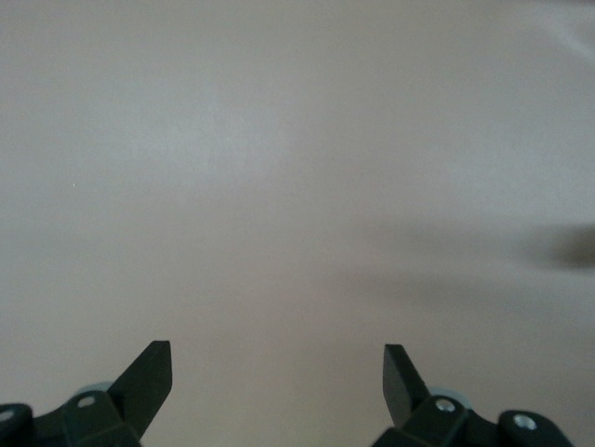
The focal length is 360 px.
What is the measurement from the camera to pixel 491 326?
64.0 centimetres

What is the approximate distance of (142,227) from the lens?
0.64 meters

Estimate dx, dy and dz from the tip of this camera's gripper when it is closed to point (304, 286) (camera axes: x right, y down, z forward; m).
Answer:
(0.018, 0.042, 0.479)

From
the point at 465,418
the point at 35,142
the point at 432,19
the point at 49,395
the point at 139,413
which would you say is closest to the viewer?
the point at 465,418

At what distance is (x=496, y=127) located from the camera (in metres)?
0.60

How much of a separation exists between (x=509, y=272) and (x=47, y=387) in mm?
885

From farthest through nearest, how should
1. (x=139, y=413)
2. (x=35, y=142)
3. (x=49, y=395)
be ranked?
(x=49, y=395) > (x=35, y=142) > (x=139, y=413)

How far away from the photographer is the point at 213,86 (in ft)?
1.98

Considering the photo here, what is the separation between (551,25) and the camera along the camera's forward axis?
0.57 meters

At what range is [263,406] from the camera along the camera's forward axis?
676 mm

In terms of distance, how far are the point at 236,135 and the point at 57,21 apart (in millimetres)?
352

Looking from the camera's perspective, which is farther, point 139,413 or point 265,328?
point 265,328

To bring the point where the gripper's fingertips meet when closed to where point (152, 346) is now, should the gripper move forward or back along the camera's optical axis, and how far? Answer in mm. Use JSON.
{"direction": "back", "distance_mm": 21}

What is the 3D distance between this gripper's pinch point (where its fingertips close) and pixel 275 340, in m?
0.52

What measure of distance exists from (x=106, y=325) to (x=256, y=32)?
1.921 ft

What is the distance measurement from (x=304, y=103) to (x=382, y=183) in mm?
188

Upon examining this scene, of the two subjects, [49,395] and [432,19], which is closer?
[432,19]

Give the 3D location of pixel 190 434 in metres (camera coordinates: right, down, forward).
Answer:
(-0.213, 0.399, 0.690)

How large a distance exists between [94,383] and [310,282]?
461 mm

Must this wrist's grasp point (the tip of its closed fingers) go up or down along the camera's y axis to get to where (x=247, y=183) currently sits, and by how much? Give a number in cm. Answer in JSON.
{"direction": "up", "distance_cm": 13.7}

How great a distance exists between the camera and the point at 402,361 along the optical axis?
131mm

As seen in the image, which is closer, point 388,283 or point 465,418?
point 465,418

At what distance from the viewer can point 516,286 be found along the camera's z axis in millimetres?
629

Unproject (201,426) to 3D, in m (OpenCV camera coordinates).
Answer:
(-0.190, 0.380, 0.686)

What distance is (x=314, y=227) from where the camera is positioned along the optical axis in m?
0.63

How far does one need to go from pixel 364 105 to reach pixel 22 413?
0.59m

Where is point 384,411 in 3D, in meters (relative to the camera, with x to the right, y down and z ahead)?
(0.157, 0.342, 0.668)
